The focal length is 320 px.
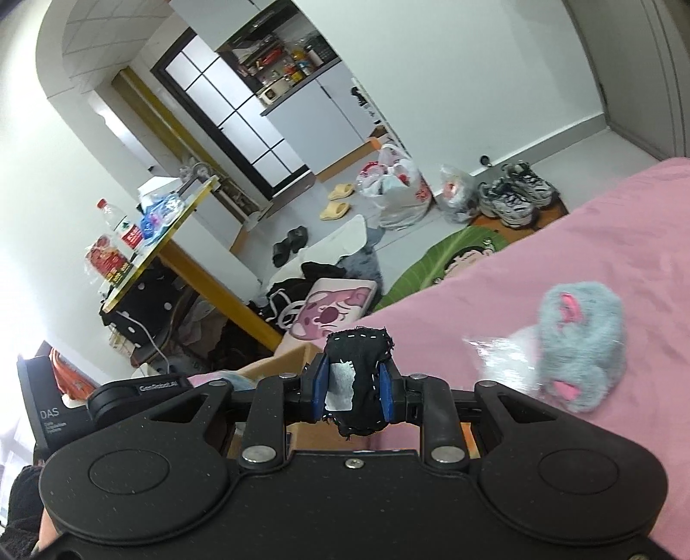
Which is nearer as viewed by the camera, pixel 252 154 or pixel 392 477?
pixel 392 477

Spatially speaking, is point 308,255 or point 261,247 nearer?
point 308,255

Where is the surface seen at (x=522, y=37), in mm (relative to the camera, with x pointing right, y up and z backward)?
(619, 918, -793)

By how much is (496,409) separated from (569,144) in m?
1.45

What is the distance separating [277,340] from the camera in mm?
1186

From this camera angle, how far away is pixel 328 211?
1876 mm

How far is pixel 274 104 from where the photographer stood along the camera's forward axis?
204.7 centimetres

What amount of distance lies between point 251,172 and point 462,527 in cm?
329.0

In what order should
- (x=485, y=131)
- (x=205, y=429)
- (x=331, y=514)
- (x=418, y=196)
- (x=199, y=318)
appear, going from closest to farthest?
(x=331, y=514) < (x=205, y=429) < (x=485, y=131) < (x=418, y=196) < (x=199, y=318)

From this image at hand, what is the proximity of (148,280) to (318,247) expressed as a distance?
0.89 meters

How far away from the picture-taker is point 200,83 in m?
2.30

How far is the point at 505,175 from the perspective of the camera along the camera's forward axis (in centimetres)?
103.5

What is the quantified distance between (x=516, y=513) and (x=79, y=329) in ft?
5.74

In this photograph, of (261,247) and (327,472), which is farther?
(261,247)

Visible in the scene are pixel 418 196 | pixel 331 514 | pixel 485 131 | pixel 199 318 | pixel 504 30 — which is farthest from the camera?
pixel 199 318

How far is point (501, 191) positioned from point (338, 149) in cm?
166.1

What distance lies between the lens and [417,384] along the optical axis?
0.322 feet

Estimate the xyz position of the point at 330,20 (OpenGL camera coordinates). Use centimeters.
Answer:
(-8.3, 92.8, -83.9)

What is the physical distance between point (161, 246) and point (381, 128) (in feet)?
4.39

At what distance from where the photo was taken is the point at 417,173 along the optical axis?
1242mm

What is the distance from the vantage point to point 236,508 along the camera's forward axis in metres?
0.04

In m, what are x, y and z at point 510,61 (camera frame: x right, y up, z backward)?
(0.582, 0.836, -0.873)

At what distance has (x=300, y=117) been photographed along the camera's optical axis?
213.8cm
